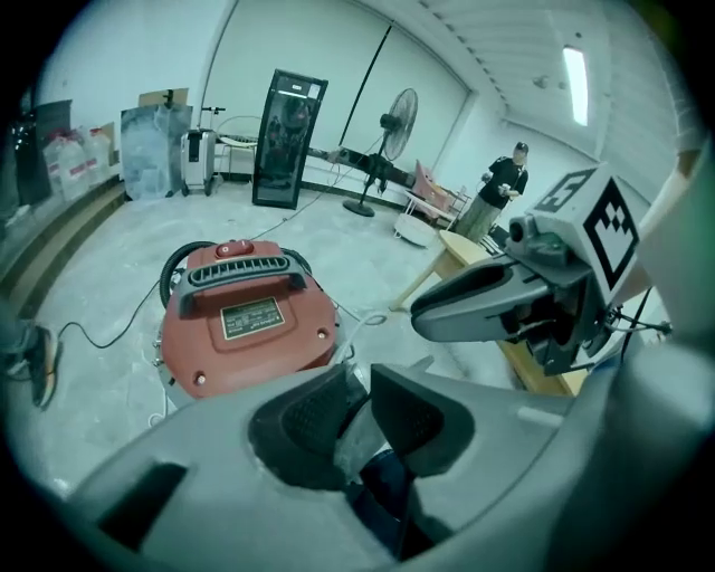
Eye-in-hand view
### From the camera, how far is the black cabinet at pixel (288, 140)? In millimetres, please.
1013 millimetres

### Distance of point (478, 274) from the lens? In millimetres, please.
147 millimetres

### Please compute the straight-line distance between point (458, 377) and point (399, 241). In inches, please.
53 inches

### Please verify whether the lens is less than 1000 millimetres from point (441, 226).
No

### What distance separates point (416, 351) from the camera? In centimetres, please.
76 centimetres

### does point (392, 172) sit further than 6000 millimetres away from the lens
No

